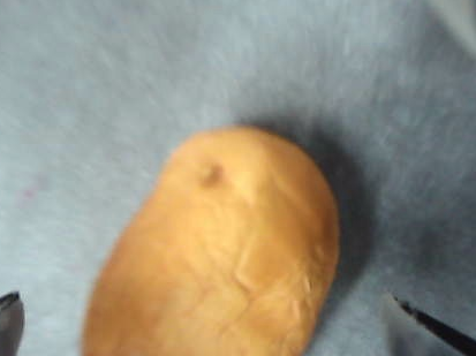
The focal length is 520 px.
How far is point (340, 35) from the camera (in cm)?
16.1
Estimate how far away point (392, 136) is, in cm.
15.8
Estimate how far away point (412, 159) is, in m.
0.156
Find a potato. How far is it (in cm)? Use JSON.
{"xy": [208, 297], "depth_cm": 11.6}
